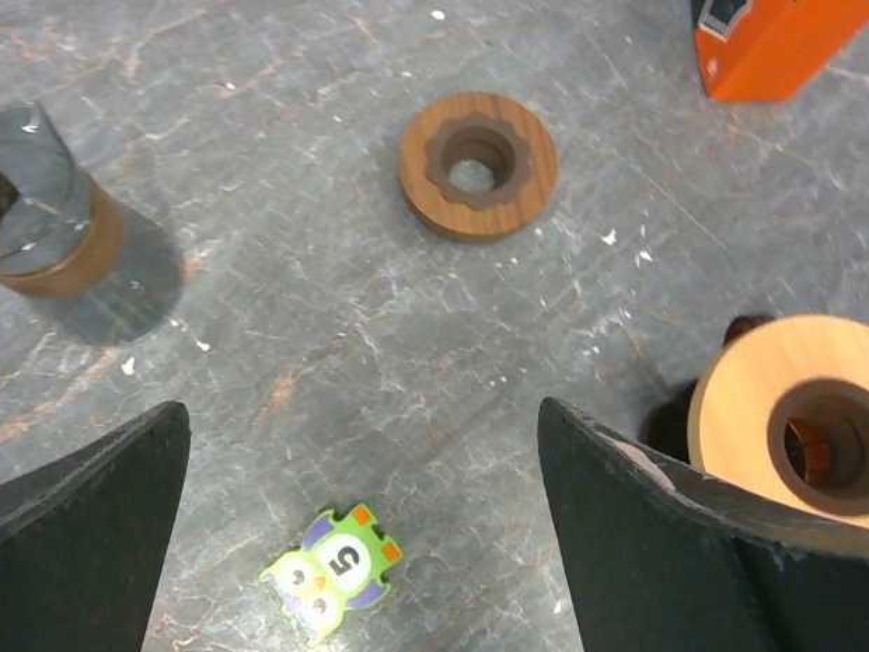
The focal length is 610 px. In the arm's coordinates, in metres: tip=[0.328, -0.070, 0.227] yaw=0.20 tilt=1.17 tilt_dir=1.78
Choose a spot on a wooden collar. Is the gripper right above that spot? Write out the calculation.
Wooden collar: pixel (86, 254)
Spot straight below the gripper: (375, 475)
Error right in the image: about -0.134 m
Error up in the image: about 0.097 m
Image right, in the arm's axes = (cos(yaw), sin(yaw)) = (cos(0.20), sin(0.20)) = (0.980, 0.199)
Image up, in the arm's axes = (-sin(yaw), cos(yaw)) = (-0.199, 0.980)
Move = error right * image right + error up * image up = -0.134 * (0.980, 0.199) + 0.097 * (-0.199, 0.980) = (-0.151, 0.068) m
New position = tip + move = (0.328, -0.070) + (-0.151, 0.068) = (0.177, -0.002) m
Length of the move = sqrt((-0.151)^2 + 0.068^2) = 0.166 m
Lined up (within 0.02 m)? 0.166 >= 0.02, so no
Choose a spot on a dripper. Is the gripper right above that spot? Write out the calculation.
Dripper: pixel (829, 438)
Spot straight below the gripper: (375, 475)
Error right in the image: about 0.217 m
Error up in the image: about 0.010 m
Image right, in the arm's axes = (cos(yaw), sin(yaw)) = (cos(0.20), sin(0.20)) = (0.980, 0.199)
Image up, in the arm's axes = (-sin(yaw), cos(yaw)) = (-0.199, 0.980)
Move = error right * image right + error up * image up = 0.217 * (0.980, 0.199) + 0.010 * (-0.199, 0.980) = (0.211, 0.053) m
New position = tip + move = (0.328, -0.070) + (0.211, 0.053) = (0.539, -0.017) m
Length of the move = sqrt(0.211^2 + 0.053^2) = 0.218 m
Lined up (within 0.02 m)? 0.218 >= 0.02, so no
